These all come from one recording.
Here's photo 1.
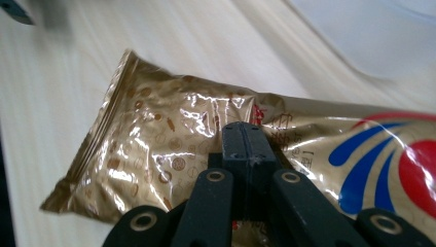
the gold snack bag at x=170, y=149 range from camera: 9.7cm.
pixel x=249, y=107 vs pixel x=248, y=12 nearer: Pixel x=249, y=107.
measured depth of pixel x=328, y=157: 8.8cm.
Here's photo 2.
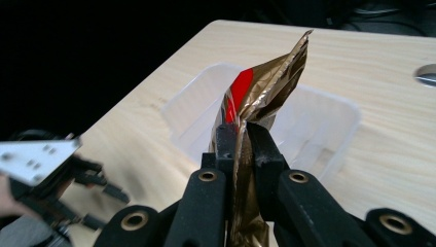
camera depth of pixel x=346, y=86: 35.1cm.
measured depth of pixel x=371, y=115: 30.5cm.
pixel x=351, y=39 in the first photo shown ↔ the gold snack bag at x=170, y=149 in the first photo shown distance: 13.1cm.
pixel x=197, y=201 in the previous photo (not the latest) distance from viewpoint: 6.0cm.
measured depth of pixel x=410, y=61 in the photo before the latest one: 13.1cm.
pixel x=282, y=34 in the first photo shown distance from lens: 15.3cm.
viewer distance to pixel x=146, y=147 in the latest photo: 42.7cm.
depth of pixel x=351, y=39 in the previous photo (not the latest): 14.1cm.
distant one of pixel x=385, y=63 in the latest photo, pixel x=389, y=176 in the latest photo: Pixel x=385, y=63 in the latest photo.
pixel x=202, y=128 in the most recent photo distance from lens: 39.3cm.
